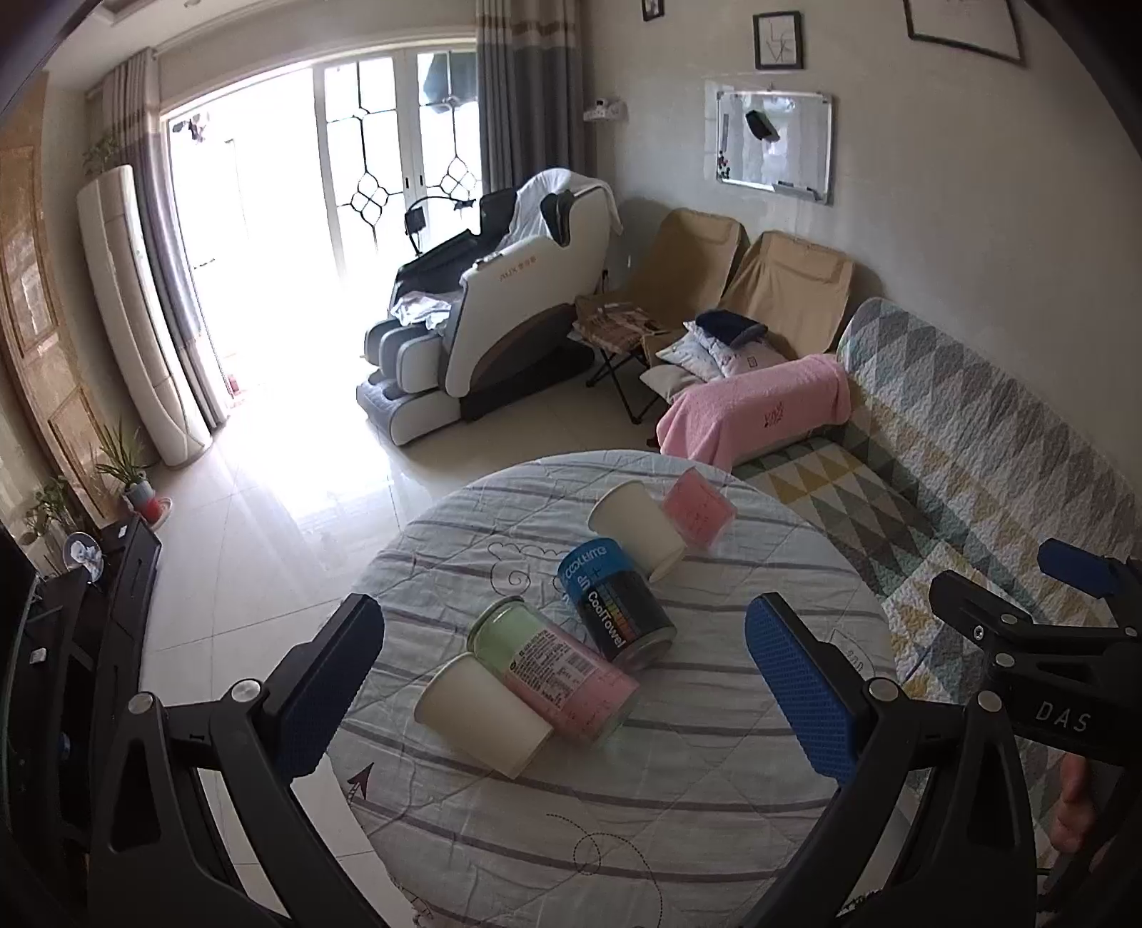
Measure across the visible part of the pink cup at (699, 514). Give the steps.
Actual size ≈ 7.1 cm
Edge pixels: (670, 488), (719, 533)
Size in the image = √((719 − 670)² + (533 − 488)²) = 67 px
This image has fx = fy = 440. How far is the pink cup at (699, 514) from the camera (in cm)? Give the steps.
Distance = focal length × actual size / size in the image = 440 × 7.1 / 67 = 46.6 cm
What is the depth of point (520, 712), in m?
0.282
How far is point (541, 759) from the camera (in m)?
0.295
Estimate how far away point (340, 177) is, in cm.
195.7
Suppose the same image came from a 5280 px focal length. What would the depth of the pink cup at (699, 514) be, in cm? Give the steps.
Distance = focal length × actual size / size in the image = 5280 × 7.1 / 67 = 559.5 cm
